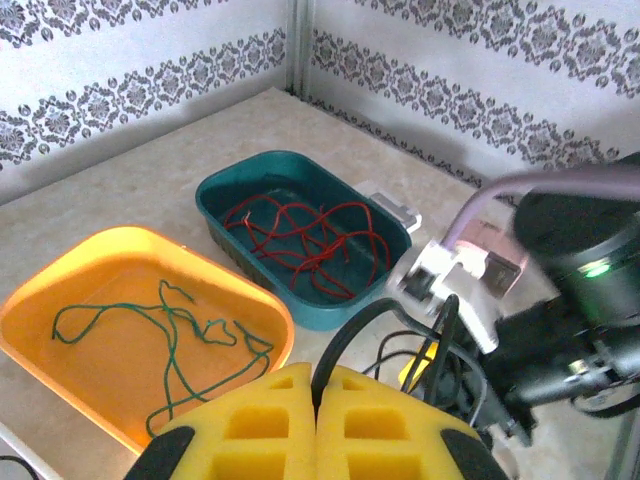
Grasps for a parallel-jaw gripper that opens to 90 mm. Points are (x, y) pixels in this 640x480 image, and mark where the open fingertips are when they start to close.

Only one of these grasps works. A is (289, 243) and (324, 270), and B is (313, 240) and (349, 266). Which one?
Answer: B

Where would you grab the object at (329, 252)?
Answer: [[314, 247], [335, 266]]

